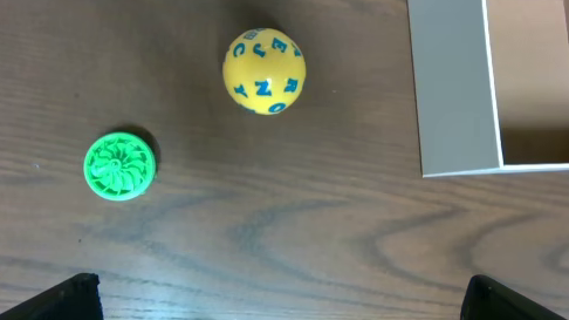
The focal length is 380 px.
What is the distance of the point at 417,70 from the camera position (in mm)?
358

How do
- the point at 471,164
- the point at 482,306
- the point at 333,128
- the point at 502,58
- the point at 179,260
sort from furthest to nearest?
the point at 502,58
the point at 333,128
the point at 179,260
the point at 471,164
the point at 482,306

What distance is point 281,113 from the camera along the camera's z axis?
0.34 meters

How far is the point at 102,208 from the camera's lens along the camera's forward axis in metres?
0.30

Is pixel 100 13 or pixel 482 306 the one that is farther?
pixel 100 13

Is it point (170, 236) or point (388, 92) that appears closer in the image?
point (170, 236)

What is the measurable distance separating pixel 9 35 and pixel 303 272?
310mm

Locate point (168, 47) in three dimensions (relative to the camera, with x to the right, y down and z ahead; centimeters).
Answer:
(-10.0, -9.6, 32.3)

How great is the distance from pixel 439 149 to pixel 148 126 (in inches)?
9.73

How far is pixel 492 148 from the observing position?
0.861 feet

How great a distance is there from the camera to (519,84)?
0.38m

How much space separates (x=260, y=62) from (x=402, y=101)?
0.16m

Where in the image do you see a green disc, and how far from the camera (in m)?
[120, 165], 0.282 m

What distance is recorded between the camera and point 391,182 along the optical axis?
0.35 metres

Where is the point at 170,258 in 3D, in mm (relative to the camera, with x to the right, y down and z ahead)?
(-93, 80, 308)

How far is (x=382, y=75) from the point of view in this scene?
1.182ft

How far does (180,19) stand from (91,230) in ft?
0.63

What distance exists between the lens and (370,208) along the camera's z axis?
1.134ft
